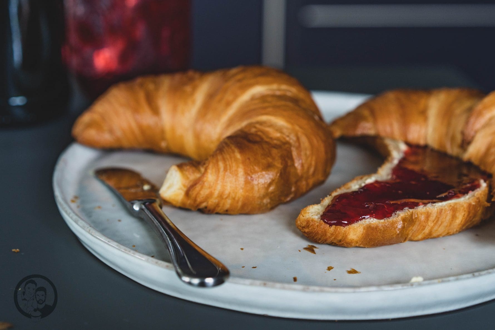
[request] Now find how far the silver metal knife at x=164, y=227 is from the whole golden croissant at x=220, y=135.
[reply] 10.5 centimetres
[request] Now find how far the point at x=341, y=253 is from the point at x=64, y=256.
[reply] 13.7 centimetres
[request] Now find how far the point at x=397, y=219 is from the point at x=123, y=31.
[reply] 27.3 centimetres
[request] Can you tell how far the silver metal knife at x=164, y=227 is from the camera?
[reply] 42.7 centimetres
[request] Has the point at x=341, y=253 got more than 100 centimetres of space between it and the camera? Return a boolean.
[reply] False
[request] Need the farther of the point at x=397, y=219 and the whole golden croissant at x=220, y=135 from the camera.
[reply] The whole golden croissant at x=220, y=135
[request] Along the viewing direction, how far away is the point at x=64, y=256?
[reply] 43.9 centimetres
